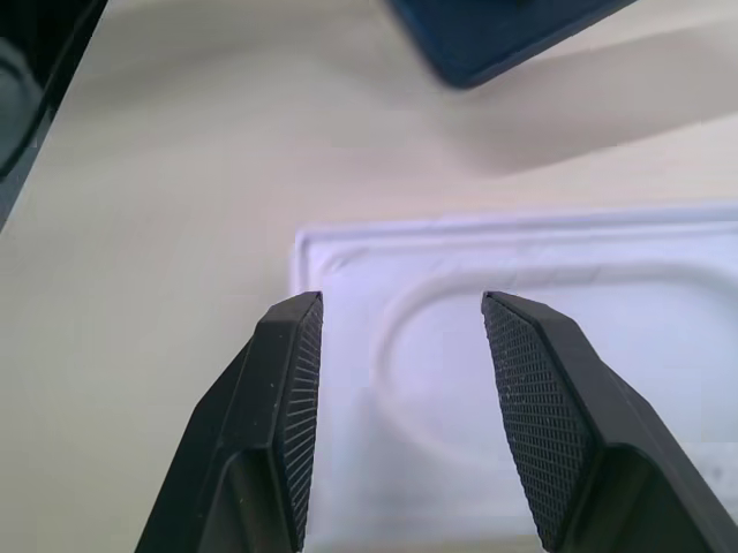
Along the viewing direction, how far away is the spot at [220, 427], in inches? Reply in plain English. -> Seen from the camera, the spot at [220, 427] lies at a depth of 2.4 in.
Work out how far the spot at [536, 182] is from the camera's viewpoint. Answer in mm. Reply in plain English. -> The camera sees the spot at [536, 182] at a depth of 177 mm.
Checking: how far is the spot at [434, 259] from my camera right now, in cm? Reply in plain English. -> From where the picture was taken, the spot at [434, 259] is about 14.5 cm away.
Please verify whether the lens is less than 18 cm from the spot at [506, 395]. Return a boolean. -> true
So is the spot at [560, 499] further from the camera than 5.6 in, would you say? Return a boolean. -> false
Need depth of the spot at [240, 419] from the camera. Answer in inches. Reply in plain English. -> From the viewpoint of this photo, the spot at [240, 419] is 2.4 in away.
